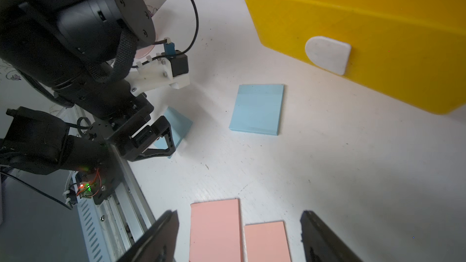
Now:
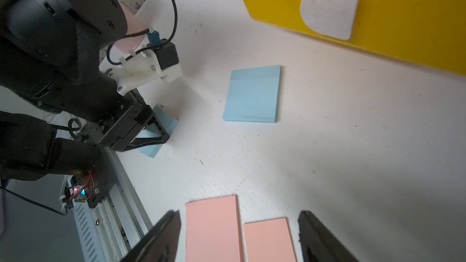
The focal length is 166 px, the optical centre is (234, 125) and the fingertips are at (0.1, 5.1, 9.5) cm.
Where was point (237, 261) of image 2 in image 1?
[237, 259]
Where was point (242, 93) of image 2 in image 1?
[248, 106]
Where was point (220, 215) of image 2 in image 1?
[223, 217]
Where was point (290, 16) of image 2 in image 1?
[296, 49]
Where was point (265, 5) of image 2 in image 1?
[274, 35]
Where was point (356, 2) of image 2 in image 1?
[349, 51]
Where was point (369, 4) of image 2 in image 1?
[359, 51]
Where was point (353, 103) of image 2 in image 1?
[345, 124]
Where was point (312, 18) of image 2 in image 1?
[314, 55]
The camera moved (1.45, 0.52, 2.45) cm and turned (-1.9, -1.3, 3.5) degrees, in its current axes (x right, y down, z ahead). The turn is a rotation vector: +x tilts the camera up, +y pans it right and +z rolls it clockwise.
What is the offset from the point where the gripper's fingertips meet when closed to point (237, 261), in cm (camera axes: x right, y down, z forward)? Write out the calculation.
In image 1: (237, 259)
Lens distortion: small
Without the rotation = (237, 259) rotated by (1.9, 1.3, -3.5) degrees = (248, 250)
Parallax in x = 248 - 237 = 11 px
Pixels from centre = 248 - 234 = 14 px
Depth = (focal length * move right - pixels from centre * move ahead) / parallax = (166 * 1.45 - 14 * 2.45) / 11 = (240.7 - 34.3) / 11 = 206.4 / 11 = 18.8 cm
Right of the camera: about 0.3 cm
Down from the camera: about 14.4 cm
Offset = (right, down, depth) - fingertips = (0.3, 14.4, 18.8) - (0.1, 5.1, 9.5) = (0.2, 9.3, 9.3) cm
If I closed now, would that point be between the fingertips? no
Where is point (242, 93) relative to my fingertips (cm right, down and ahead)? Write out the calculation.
In image 1: (248, 106)
Lens distortion: small
Without the rotation = (248, 106) rotated by (1.9, 1.3, -3.5) degrees = (251, 99)
Parallax in x = 251 - 242 = 9 px, too small to triangulate
Depth: about 24.5 cm
Right of the camera: about 1.1 cm
Down from the camera: about -4.4 cm
Offset = (right, down, depth) - fingertips = (1.1, -4.4, 24.5) - (0.1, 5.1, 9.5) = (1.0, -9.5, 15.0) cm
If I closed now, would that point be between the fingertips? no
